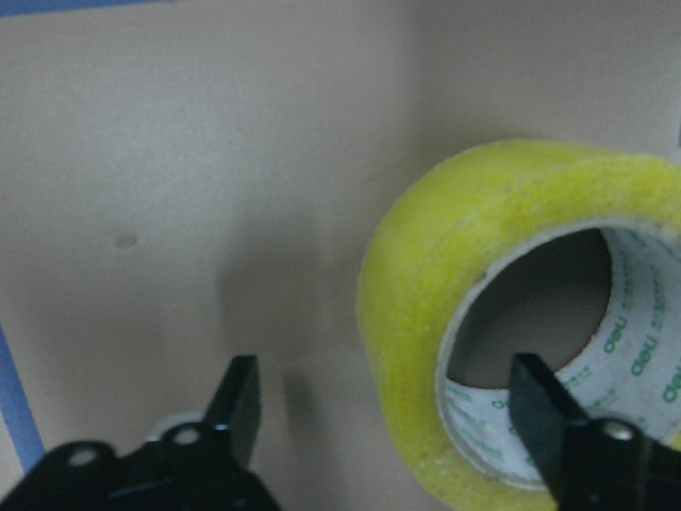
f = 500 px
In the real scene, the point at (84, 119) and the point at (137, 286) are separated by 53 millimeters, point to point.
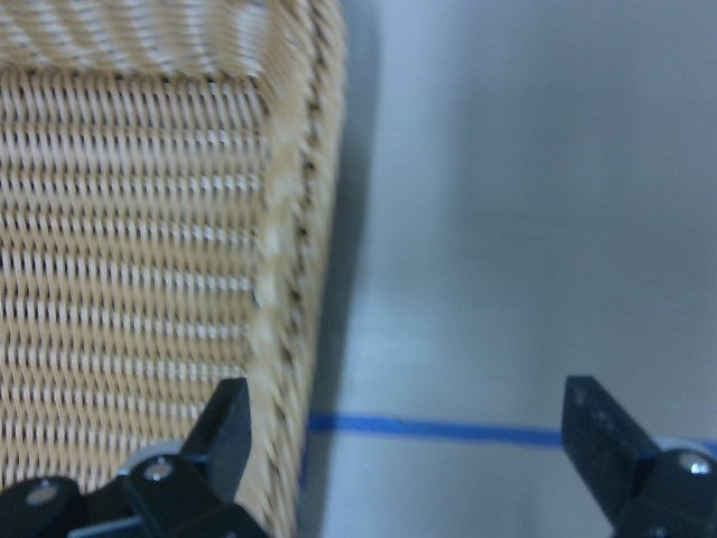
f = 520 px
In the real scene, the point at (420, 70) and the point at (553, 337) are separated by 144 millimeters, point to point.
